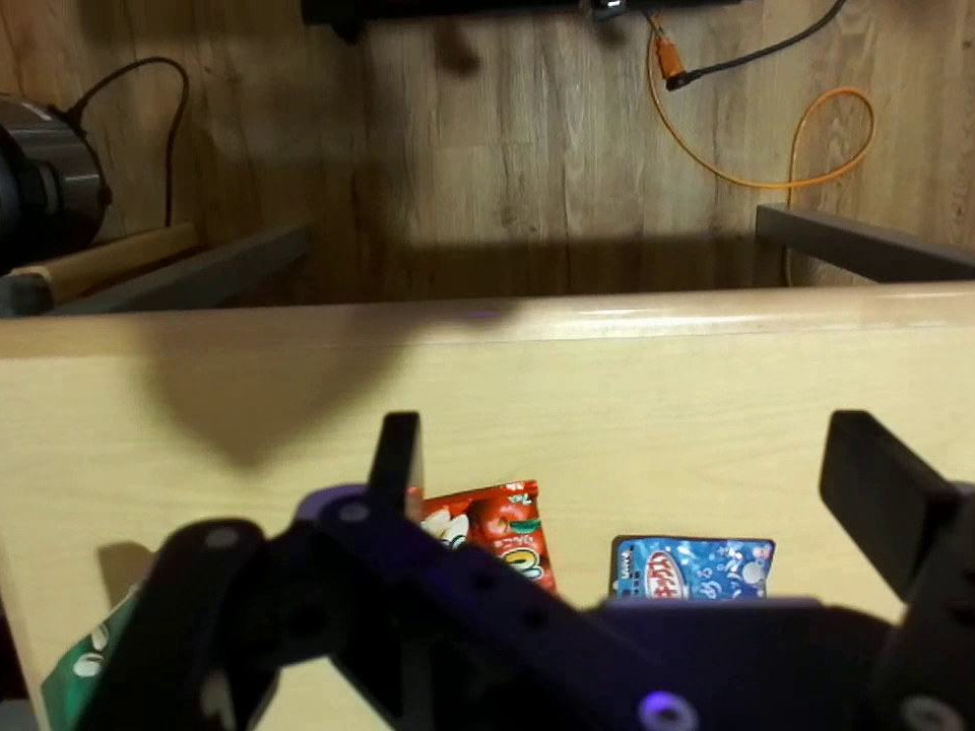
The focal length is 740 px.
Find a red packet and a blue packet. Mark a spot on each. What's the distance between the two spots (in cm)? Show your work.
Red packet: at (486, 516), depth ~ 54.4 cm
Blue packet: at (667, 567), depth ~ 55.6 cm
Gap in the image plane ~ 14.1 cm
Depth gap = 55.6 - 54.4 = 1.2 cm
Total distance = sqrt(gap in the image plane**2 + depth gap**2) = sqrt(14.1**2 + 1.2**2) = 14.2 cm
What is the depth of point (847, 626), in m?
0.094
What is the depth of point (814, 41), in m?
1.133
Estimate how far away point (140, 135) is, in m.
1.206
